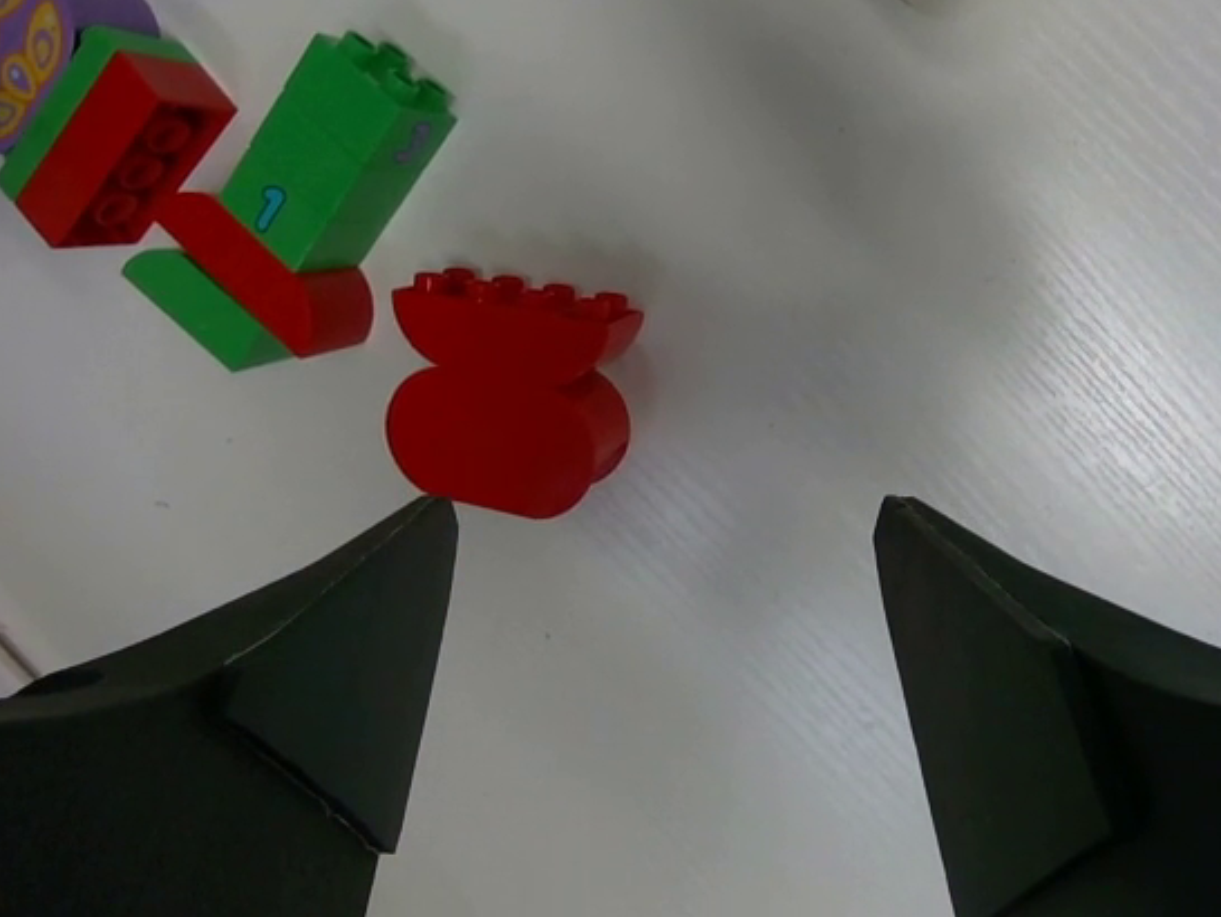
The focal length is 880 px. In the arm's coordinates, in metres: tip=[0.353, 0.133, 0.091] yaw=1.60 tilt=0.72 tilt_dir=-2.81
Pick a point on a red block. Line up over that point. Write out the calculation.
Red block: pixel (153, 115)
Going straight down, the gripper lands at: (761, 408)
Offset right in the image ≈ -0.172 m
Offset up in the image ≈ 0.084 m
Image right, in the arm's axes = (cos(yaw), sin(yaw)) = (cos(1.60), sin(1.60)) = (-0.029, 1.000)
Image up, in the arm's axes = (-sin(yaw), cos(yaw)) = (-1.000, -0.029)
Move = offset right · image right + offset up · image up = -0.172 · (-0.029, 1.000) + 0.084 · (-1.000, -0.029) = (-0.079, -0.174) m
New position = tip + move = (0.353, 0.133) + (-0.079, -0.174) = (0.274, -0.041) m
Length of the move = √((-0.079)² + (-0.174)²) = 0.191 m
Lined up already (within 0.02 m)? 0.191 ≥ 0.02, so no
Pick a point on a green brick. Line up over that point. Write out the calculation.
Green brick: pixel (166, 278)
Going straight down, the gripper lands at: (761, 408)
Offset right in the image ≈ -0.172 m
Offset up in the image ≈ 0.038 m
Image right, in the arm's axes = (cos(yaw), sin(yaw)) = (cos(1.60), sin(1.60)) = (-0.029, 1.000)
Image up, in the arm's axes = (-sin(yaw), cos(yaw)) = (-1.000, -0.029)
Move = offset right · image right + offset up · image up = -0.172 · (-0.029, 1.000) + 0.038 · (-1.000, -0.029) = (-0.033, -0.173) m
New position = tip + move = (0.353, 0.133) + (-0.033, -0.173) = (0.320, -0.040) m
Length of the move = √((-0.033)² + (-0.173)²) = 0.176 m
Lined up already (within 0.02 m)? 0.176 ≥ 0.02, so no
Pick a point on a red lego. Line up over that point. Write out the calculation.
Red lego: pixel (506, 327)
Going straight down, the gripper lands at: (761, 408)
Offset right in the image ≈ -0.063 m
Offset up in the image ≈ 0.025 m
Image right, in the arm's axes = (cos(yaw), sin(yaw)) = (cos(1.60), sin(1.60)) = (-0.029, 1.000)
Image up, in the arm's axes = (-sin(yaw), cos(yaw)) = (-1.000, -0.029)
Move = offset right · image right + offset up · image up = -0.063 · (-0.029, 1.000) + 0.025 · (-1.000, -0.029) = (-0.023, -0.064) m
New position = tip + move = (0.353, 0.133) + (-0.023, -0.064) = (0.330, 0.069) m
Length of the move = √((-0.023)² + (-0.064)²) = 0.068 m
Lined up already (within 0.02 m)? 0.068 ≥ 0.02, so no
